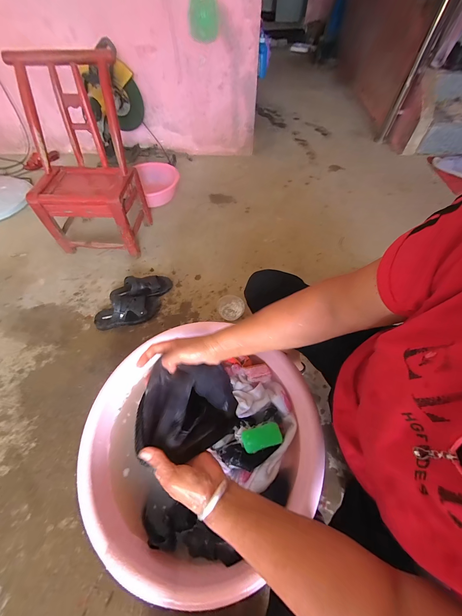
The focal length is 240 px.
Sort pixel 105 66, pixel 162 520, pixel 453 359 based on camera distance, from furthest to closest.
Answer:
pixel 105 66, pixel 162 520, pixel 453 359

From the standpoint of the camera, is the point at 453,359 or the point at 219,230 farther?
the point at 219,230

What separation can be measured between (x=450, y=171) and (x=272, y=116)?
4.577 ft

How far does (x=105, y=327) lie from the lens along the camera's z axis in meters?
0.953

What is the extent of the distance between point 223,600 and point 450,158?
2442 mm

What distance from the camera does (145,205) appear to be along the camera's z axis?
48.63 inches

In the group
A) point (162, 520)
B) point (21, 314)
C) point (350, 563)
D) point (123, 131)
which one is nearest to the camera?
point (350, 563)

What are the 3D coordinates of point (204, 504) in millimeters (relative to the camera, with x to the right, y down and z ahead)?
(-36, 267, 319)

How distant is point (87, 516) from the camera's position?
0.492 meters

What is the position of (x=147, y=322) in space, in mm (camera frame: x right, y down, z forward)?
(-342, 60, 965)

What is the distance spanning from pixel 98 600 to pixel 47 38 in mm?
2340

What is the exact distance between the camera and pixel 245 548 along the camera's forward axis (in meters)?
0.288

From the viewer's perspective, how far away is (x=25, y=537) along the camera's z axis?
644 mm

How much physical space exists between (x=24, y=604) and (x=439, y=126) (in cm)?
286.6

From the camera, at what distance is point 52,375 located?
86.9 centimetres

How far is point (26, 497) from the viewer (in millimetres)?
689

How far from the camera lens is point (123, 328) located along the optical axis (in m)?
0.955

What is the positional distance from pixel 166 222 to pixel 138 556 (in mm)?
1308

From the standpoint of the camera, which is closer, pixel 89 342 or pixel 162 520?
pixel 162 520

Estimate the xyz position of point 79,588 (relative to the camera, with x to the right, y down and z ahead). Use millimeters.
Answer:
(-377, 696, 584)

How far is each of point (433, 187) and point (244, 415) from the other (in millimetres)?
1831

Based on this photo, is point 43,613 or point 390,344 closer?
point 390,344

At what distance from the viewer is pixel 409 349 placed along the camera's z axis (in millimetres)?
236
